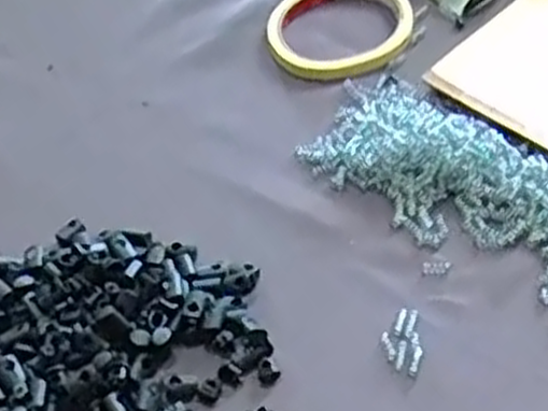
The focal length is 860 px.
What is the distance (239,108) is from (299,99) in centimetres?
3.7

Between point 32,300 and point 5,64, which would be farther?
point 5,64

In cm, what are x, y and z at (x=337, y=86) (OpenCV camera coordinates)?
(3.9, -7.2, 52.6)

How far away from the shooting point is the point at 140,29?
59.3 centimetres

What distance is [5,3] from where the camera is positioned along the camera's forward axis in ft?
1.999

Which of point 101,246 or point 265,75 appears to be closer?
point 101,246

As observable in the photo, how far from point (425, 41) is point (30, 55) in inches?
10.00

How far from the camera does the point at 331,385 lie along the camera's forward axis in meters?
0.391

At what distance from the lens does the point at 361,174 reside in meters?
0.470

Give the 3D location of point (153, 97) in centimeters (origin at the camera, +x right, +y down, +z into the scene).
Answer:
(-7.4, -6.6, 54.2)

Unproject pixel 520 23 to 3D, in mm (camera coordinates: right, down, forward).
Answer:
(153, -113, 534)

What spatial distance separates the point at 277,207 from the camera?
47.2 cm

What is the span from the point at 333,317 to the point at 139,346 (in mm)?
92

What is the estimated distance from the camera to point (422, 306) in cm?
41.4

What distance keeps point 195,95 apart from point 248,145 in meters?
0.058

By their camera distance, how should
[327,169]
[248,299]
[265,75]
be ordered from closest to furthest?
[248,299] → [327,169] → [265,75]

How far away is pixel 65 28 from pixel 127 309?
25.2cm

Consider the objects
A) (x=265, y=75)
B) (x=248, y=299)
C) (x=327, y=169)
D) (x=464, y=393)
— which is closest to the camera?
(x=464, y=393)

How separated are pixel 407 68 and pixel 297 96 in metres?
0.070

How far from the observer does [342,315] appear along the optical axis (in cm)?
41.6

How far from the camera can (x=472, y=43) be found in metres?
0.520

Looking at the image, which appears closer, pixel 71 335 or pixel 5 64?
pixel 71 335

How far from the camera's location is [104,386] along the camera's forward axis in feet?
1.268
